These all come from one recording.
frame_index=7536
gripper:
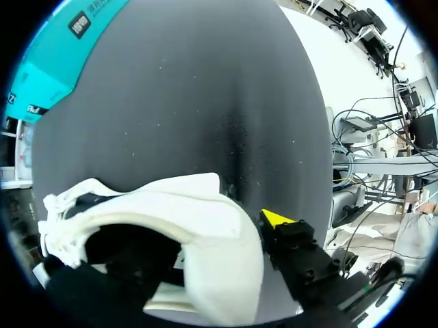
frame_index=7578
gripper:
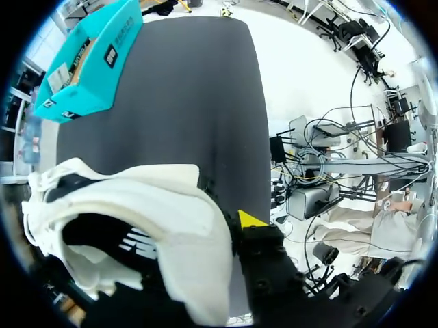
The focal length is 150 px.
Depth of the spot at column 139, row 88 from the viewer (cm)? ~29.5 cm.
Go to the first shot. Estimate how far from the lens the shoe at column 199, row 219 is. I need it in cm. ~6.9 cm.
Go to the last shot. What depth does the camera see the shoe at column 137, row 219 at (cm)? ~5.9 cm.
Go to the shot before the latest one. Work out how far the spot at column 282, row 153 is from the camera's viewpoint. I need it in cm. ~15.2 cm.
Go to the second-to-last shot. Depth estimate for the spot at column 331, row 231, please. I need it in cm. ~97.1 cm.
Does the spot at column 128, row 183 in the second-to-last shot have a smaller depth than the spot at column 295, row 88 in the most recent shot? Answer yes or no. Yes.
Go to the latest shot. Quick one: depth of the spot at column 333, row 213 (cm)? ~102.1 cm.
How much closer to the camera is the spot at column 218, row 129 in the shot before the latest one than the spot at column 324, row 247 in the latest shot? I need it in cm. 97.3 cm.
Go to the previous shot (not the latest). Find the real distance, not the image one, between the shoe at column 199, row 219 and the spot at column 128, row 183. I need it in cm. ~11.5 cm.
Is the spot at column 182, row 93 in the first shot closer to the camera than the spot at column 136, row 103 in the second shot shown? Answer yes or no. Yes.
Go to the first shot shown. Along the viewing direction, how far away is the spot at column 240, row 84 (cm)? ~14.9 cm.
